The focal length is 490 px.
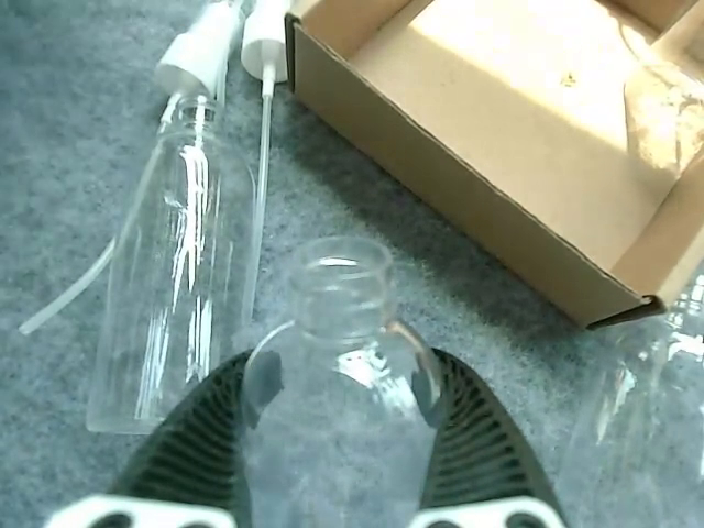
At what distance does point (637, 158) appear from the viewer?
21.1 cm

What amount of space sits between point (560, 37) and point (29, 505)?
27.3cm

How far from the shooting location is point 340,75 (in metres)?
0.17

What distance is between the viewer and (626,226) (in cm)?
20.0

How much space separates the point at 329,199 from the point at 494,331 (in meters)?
0.08

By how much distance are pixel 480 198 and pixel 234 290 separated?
9.1 centimetres

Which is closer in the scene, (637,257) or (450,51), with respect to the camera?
(637,257)

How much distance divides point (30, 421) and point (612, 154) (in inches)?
9.38

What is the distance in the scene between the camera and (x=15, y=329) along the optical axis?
0.546 ft

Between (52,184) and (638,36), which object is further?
(638,36)

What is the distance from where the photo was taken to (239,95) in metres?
0.20

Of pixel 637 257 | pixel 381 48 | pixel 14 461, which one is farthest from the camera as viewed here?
pixel 381 48

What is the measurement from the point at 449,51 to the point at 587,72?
6.4 centimetres

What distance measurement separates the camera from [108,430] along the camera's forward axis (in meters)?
0.16

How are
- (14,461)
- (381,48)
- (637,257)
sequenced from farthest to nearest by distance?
(381,48)
(637,257)
(14,461)

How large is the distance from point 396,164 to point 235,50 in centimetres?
8.9

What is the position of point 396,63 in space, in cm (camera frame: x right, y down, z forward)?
(1.4, -8.7, 21.4)

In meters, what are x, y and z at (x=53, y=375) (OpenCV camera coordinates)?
(-0.102, 0.036, 0.163)

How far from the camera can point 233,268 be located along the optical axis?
0.592 feet

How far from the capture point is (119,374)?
0.542 feet

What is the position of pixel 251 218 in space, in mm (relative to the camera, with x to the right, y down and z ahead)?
(-43, -17, 187)

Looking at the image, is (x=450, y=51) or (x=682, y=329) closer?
(x=682, y=329)

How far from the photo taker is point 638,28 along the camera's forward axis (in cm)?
23.4
